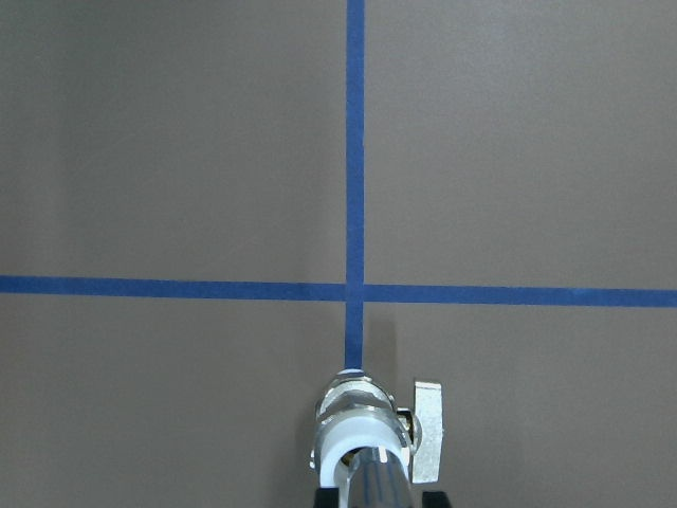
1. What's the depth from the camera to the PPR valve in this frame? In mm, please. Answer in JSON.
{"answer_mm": 184}
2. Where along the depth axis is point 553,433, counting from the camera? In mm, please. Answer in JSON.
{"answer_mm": 275}
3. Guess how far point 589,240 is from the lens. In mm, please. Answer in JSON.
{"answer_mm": 273}
